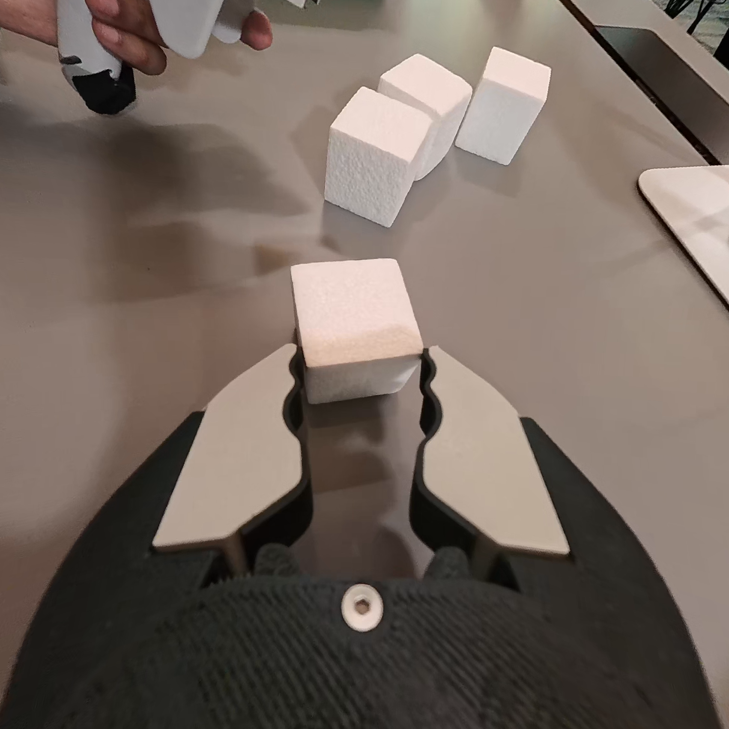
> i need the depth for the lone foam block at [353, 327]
It's roughly 14.0 cm from the lens.
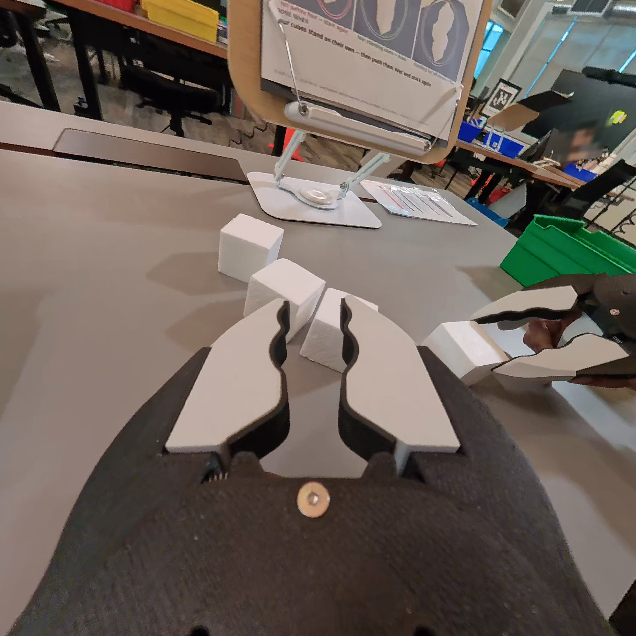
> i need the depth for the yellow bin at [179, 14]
It's roughly 115.5 cm from the lens.
